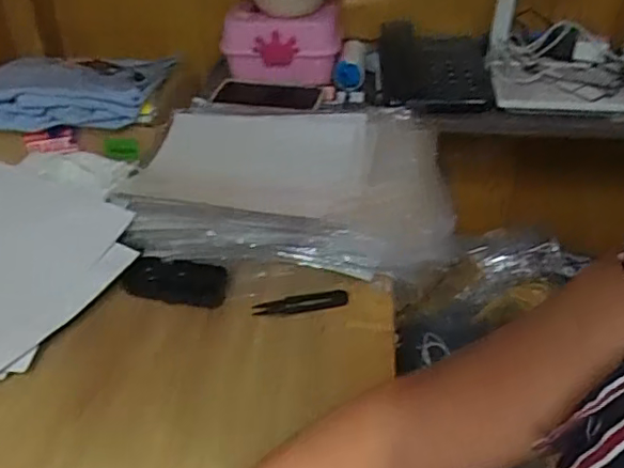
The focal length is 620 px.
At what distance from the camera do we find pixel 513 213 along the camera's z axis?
1077 millimetres

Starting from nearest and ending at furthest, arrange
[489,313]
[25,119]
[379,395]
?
[379,395] → [25,119] → [489,313]

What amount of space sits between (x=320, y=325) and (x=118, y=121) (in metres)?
0.41

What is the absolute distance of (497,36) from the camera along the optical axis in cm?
92.8

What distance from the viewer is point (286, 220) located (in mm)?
656

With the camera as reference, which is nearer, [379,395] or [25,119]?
[379,395]

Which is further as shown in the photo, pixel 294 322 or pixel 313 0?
pixel 313 0

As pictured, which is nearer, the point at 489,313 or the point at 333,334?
the point at 333,334

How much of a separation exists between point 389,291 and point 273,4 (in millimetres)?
466

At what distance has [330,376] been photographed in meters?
0.59

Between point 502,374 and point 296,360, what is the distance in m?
0.30

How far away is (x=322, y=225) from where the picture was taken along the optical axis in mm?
649

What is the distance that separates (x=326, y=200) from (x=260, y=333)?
166 mm

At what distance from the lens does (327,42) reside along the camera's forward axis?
0.91m

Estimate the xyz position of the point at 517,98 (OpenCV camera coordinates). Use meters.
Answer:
(0.280, -0.184, 0.847)

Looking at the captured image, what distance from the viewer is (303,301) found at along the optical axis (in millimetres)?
656

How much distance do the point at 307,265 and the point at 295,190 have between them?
0.294ft

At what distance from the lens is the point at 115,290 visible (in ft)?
2.10

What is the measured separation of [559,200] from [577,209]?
0.04 meters

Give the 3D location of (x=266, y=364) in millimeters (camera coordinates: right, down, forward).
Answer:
(-44, 128, 603)

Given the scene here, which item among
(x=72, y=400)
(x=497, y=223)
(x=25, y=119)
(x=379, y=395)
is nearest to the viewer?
(x=379, y=395)

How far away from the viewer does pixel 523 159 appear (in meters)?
1.05

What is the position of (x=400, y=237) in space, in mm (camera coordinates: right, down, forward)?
(93, 4, 652)
